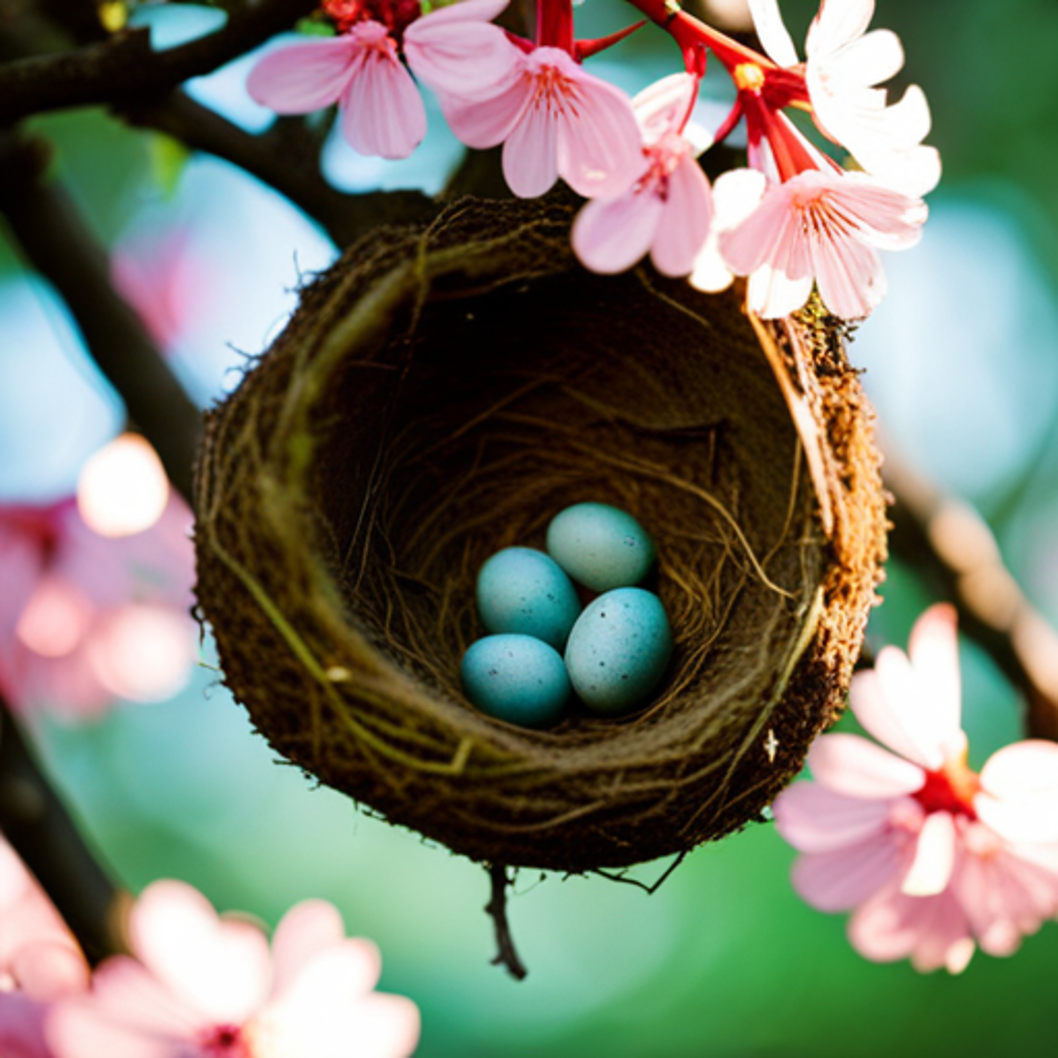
Give me the width of the cherry blossom flower located at column 819, row 240, please.
(a) 7 cm (b) 4 cm
-> b
How wide is the blue speckled egg located at column 618, row 649, for grasping purposes? [cm] Round it.
-> 2 cm
what is distance of the cherry blossom flower located at column 819, row 240 to the camera
(a) 154 cm (b) 30 cm (c) 89 cm (d) 52 cm
-> b
